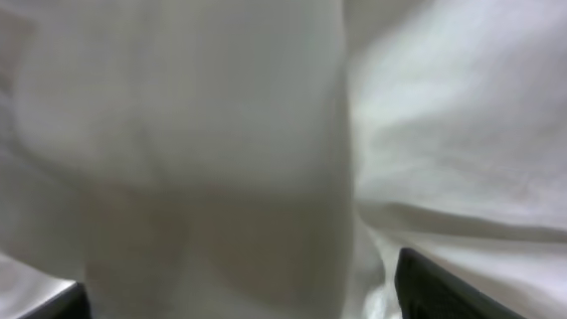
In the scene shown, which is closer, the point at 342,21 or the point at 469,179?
the point at 342,21

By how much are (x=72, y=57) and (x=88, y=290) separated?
0.193 ft

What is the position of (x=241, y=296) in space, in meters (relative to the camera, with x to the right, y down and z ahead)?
(-0.016, 0.053, 0.127)

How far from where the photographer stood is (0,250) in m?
0.096

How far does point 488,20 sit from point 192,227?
0.411 feet

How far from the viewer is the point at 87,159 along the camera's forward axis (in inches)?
3.69

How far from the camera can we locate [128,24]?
0.277 ft

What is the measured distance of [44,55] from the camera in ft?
0.268

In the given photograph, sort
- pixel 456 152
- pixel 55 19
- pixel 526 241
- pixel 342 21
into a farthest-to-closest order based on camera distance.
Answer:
pixel 526 241
pixel 456 152
pixel 342 21
pixel 55 19

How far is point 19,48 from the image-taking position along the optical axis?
8.0 cm

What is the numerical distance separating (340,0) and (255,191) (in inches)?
2.63

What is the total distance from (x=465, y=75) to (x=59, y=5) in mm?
130

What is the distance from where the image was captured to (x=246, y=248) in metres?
0.120

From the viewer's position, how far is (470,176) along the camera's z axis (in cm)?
13.7

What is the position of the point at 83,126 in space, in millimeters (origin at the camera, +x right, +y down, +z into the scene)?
(-57, -9, 90)

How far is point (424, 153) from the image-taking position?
0.415ft

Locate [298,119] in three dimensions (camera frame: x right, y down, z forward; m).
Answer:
(0.005, -0.013, 0.108)

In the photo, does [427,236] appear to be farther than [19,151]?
Yes

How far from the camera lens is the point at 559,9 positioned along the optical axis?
12.0 cm

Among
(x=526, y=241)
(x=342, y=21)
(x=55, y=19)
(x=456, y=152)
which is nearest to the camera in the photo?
(x=55, y=19)

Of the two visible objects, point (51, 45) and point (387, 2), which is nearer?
point (51, 45)

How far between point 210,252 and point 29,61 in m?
0.079
